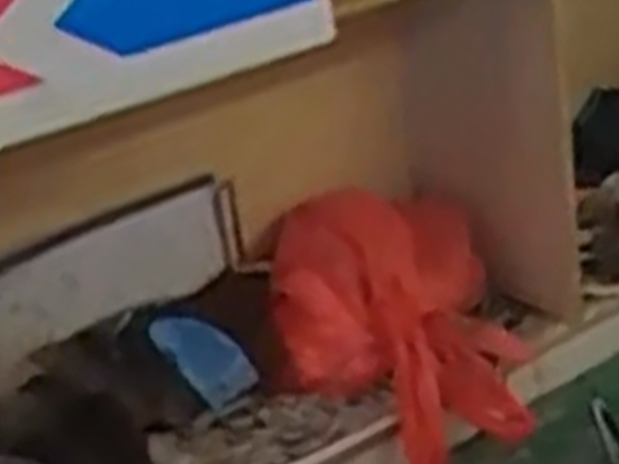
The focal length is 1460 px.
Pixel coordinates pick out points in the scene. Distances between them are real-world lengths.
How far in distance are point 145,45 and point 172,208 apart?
0.580 m

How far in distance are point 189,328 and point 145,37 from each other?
58.1 cm

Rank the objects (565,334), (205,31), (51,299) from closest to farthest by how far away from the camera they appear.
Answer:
(205,31), (51,299), (565,334)

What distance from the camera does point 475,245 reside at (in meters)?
1.912

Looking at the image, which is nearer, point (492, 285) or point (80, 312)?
point (80, 312)

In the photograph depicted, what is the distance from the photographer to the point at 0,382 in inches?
66.74

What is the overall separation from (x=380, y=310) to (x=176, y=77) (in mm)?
539

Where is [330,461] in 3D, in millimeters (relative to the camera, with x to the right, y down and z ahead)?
(24, 257, 1651)

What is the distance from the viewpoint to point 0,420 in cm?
170.1

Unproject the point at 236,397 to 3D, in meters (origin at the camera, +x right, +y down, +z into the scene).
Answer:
(-0.083, 0.191, 1.703)

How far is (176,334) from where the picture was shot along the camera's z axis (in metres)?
1.740

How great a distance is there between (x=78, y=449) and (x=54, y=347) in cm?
12.1

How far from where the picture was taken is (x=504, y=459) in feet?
5.770

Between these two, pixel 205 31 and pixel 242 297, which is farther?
pixel 242 297

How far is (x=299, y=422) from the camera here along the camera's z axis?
5.594 ft

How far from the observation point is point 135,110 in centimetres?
125.1

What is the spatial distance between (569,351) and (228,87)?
772 millimetres

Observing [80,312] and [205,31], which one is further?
[80,312]

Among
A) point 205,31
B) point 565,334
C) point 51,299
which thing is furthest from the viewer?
point 565,334

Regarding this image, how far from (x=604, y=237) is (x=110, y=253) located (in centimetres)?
71.8

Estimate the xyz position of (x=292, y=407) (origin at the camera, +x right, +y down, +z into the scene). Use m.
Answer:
(-0.020, 0.205, 1.723)

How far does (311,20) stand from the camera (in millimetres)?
1283

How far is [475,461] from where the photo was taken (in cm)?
178.3
